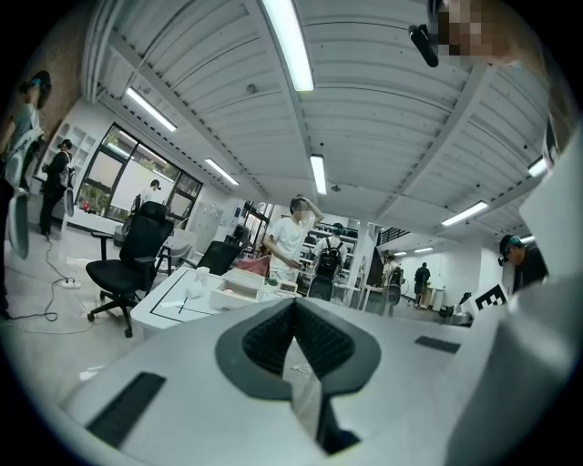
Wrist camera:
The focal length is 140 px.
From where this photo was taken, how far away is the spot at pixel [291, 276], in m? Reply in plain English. The depth is 1.35 metres.
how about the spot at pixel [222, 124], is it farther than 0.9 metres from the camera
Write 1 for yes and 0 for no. 1
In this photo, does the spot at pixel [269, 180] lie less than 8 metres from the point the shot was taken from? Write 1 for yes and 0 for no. 1
